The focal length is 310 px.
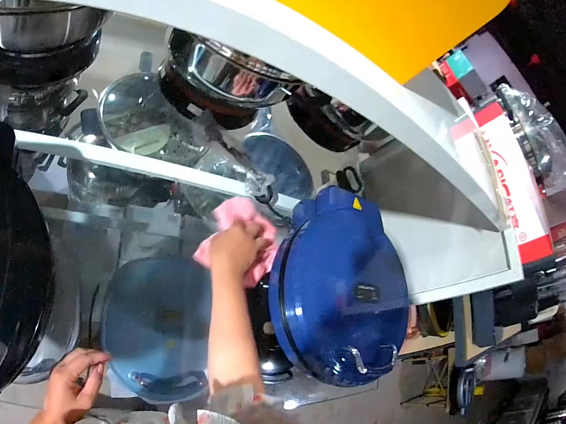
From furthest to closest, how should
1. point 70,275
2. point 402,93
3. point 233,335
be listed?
point 70,275
point 233,335
point 402,93

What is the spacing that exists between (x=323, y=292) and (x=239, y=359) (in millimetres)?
197

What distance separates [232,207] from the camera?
1.834 feet

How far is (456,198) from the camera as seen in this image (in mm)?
658

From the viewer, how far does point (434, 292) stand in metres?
0.676

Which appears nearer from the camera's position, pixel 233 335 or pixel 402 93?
pixel 402 93

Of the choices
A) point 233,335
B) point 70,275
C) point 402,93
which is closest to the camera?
point 402,93

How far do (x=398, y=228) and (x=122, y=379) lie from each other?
79.1cm

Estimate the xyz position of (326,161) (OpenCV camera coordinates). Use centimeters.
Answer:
(19.8, -22.1, 132.9)

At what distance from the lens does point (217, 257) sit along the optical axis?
1.485ft

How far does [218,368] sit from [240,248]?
185 mm

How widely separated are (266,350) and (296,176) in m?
0.711

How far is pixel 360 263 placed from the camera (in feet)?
1.901

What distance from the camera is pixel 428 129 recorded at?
0.285 m

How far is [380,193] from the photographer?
3.013 ft

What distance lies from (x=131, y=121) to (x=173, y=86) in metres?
0.299

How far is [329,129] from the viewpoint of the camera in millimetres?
812

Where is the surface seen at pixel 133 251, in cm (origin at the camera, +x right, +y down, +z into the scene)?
(-48.7, 12.6, 90.8)

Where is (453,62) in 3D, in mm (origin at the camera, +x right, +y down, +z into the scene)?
(2282, -1934, 3141)

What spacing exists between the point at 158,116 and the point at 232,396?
0.774 meters

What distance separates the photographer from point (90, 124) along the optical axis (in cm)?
63.3

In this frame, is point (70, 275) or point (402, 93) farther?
point (70, 275)
